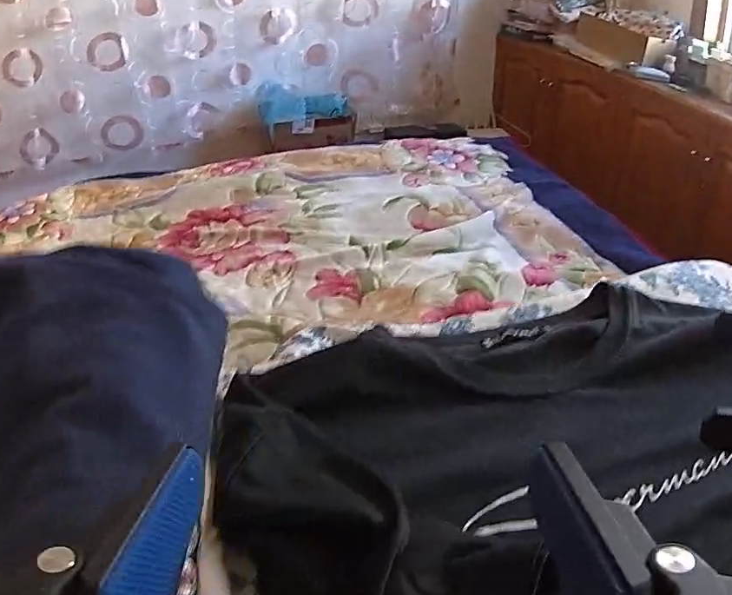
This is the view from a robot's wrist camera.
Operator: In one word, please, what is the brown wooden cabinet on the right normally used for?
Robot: Storage
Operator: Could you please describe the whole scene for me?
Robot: A black T-shirt with white script lettering lies in front of the gripper, with a navy piece of fabric to its left. Behind them are flower-patterned covers, and a pale curtain with circle designs hangs at the back. A brown wooden cabinet with assorted items on top stands on the right.
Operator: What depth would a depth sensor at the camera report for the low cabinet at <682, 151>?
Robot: 133.7 cm
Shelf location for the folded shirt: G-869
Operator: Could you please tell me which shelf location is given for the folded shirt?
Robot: The shelf location for the folded shirt is G-869.
